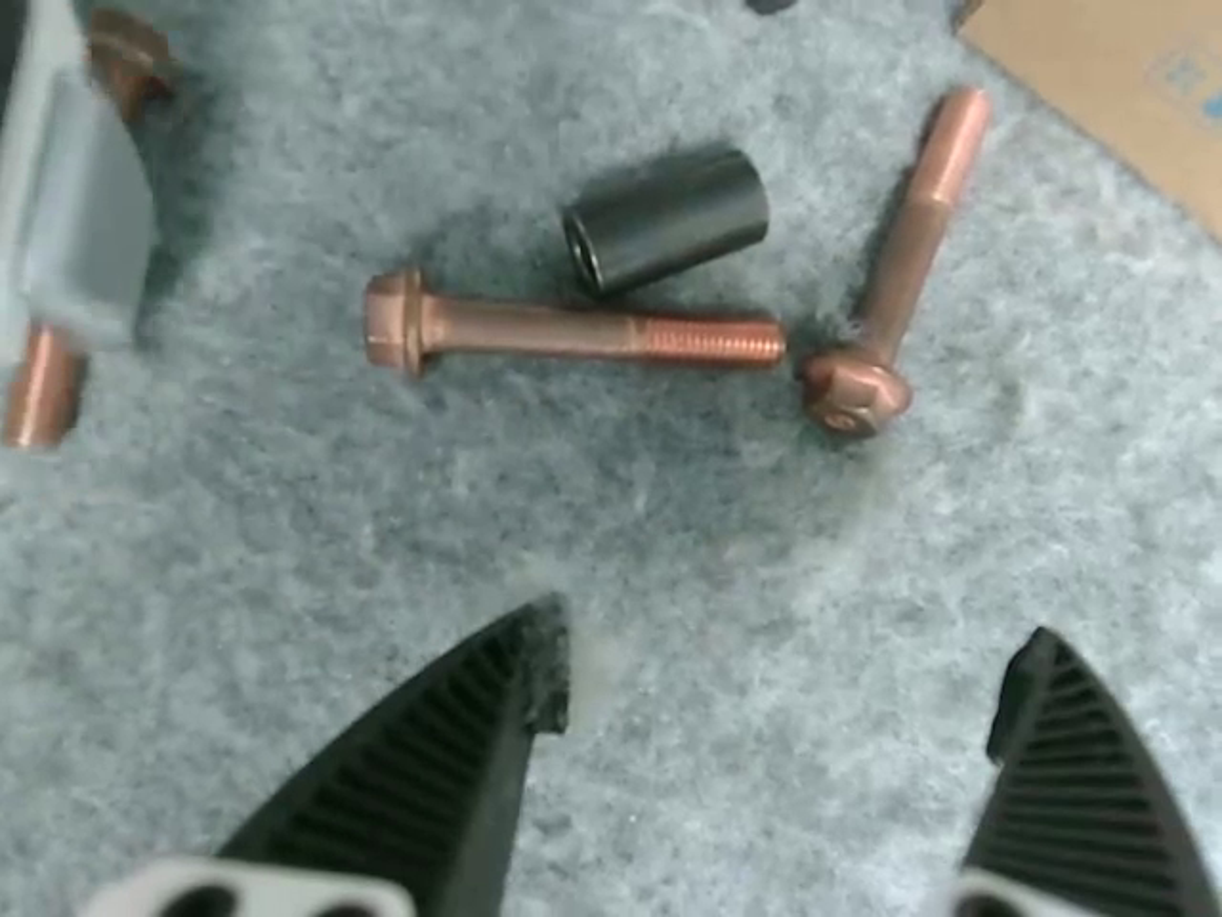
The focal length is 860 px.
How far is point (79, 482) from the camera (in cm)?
14.5
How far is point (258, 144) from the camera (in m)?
0.16
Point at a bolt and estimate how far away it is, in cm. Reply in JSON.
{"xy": [573, 327], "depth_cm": 15.1}
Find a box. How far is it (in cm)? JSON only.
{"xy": [1127, 79], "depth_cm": 16.2}
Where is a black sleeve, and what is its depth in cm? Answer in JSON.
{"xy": [669, 214], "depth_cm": 15.1}
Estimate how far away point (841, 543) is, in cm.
16.1
